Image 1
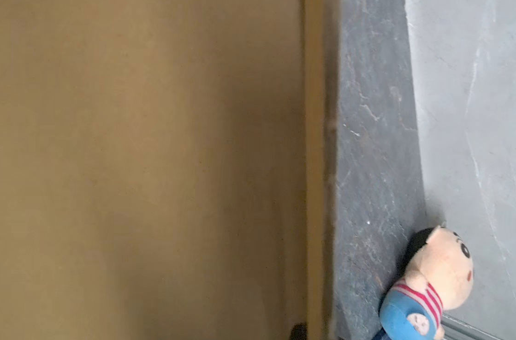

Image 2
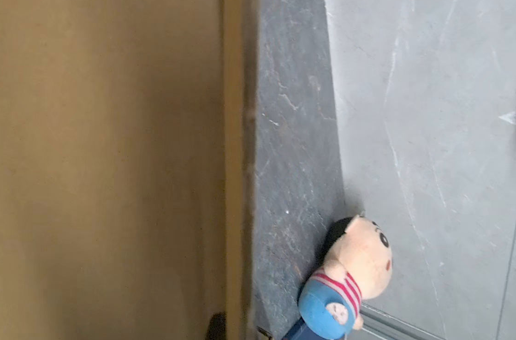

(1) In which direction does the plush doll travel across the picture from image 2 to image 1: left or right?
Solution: Right
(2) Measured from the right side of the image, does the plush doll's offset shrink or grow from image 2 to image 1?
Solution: Shrink
